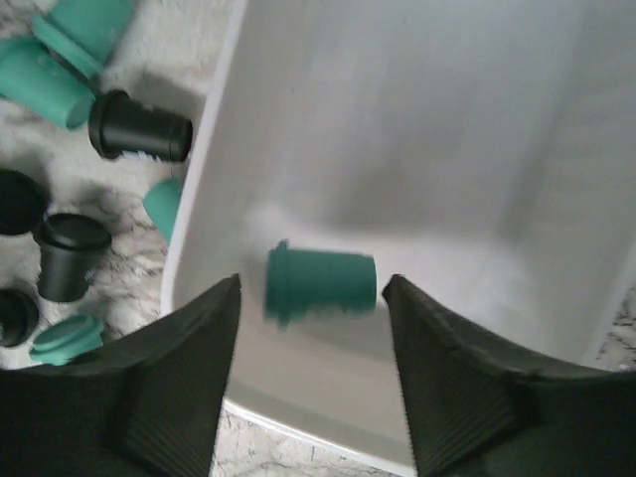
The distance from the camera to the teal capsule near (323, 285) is 6.9 inches.
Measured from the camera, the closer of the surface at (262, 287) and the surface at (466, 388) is the surface at (466, 388).
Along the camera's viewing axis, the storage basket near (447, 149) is 7.7 inches out.
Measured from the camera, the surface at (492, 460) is 2.7 inches away.
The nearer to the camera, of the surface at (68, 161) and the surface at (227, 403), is the surface at (227, 403).
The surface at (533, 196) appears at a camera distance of 7.7 inches.
